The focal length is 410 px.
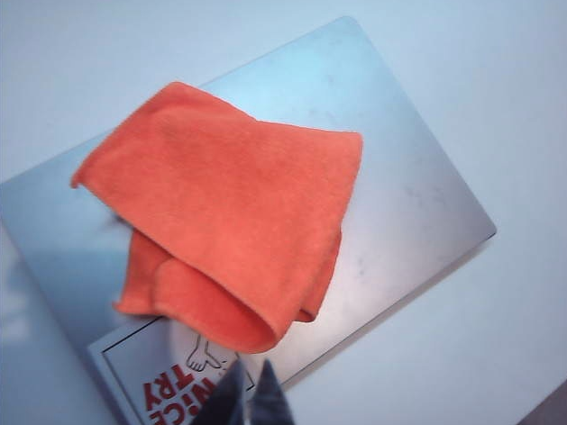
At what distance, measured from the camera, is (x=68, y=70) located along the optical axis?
0.345m

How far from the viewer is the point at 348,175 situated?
11.31 inches

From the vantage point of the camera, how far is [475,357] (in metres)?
0.337

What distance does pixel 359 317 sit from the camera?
1.032 feet

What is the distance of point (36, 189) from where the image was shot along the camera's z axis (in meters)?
0.302

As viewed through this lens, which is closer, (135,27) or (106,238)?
(106,238)

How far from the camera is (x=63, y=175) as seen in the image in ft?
1.008

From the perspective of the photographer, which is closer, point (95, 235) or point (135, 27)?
point (95, 235)

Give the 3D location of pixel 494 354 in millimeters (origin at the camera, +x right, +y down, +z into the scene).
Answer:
(176, 119, 339)

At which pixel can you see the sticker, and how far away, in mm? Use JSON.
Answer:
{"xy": [176, 386], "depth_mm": 292}

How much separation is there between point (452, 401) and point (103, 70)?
1.296 feet

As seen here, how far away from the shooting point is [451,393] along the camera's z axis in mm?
329

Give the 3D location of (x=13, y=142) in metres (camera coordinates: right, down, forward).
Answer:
(-0.212, -0.055, 0.328)

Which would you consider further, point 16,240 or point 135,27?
point 135,27

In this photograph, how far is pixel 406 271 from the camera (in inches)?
12.86

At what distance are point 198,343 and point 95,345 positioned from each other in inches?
2.76

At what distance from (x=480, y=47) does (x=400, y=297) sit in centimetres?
26.3

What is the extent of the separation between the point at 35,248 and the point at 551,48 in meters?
0.500
